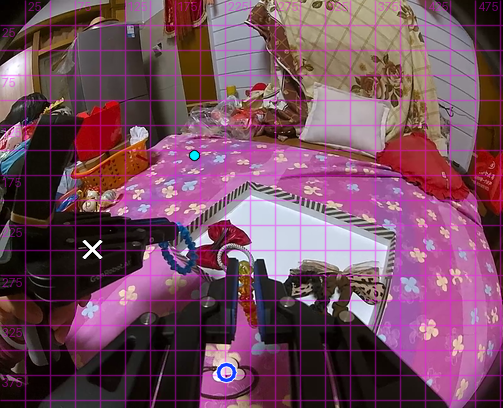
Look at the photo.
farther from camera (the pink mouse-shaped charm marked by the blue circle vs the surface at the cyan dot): surface at the cyan dot
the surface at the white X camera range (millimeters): 90
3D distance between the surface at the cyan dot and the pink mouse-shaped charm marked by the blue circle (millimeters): 694
